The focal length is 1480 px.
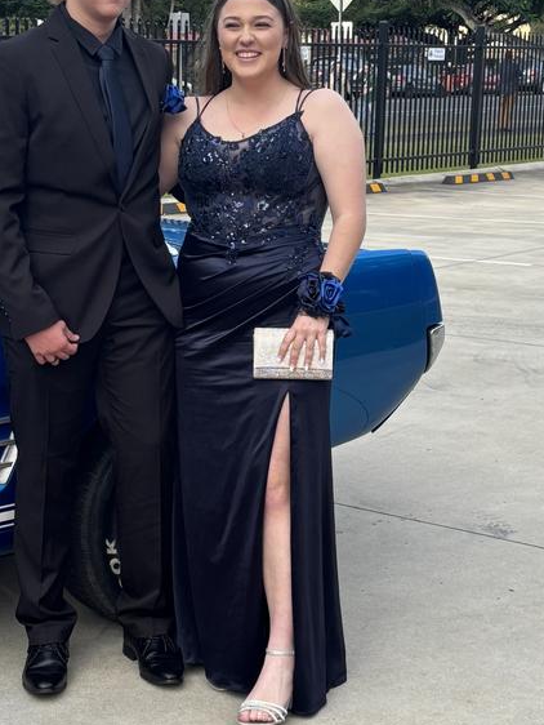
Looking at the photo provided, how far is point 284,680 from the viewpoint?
152 inches

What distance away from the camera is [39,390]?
384 centimetres

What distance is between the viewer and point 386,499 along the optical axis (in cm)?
583

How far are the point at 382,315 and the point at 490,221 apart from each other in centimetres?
1135

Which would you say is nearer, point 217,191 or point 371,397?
point 217,191

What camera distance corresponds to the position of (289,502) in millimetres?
3877

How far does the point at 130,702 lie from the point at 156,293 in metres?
1.09

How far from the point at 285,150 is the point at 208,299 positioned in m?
0.44

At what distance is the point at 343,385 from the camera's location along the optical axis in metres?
4.79

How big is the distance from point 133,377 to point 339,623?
88cm

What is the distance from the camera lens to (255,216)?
387 centimetres

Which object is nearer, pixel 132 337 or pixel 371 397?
pixel 132 337

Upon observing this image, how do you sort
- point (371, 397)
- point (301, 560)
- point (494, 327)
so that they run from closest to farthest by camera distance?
point (301, 560) → point (371, 397) → point (494, 327)

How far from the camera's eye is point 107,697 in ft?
13.0

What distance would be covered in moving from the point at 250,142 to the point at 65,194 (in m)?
0.50

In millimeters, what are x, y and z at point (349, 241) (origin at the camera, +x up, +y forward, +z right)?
(314, 3861, 203)

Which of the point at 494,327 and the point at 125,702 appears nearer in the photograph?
the point at 125,702

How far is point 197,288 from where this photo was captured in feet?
12.8

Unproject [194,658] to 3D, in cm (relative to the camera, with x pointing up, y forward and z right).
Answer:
(-83, 415, -22)

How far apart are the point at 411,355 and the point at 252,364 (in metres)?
1.30

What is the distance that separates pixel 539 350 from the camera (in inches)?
344

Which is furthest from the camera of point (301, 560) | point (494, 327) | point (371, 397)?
point (494, 327)

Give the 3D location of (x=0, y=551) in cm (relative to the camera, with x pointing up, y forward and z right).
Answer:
(-53, 413, -76)
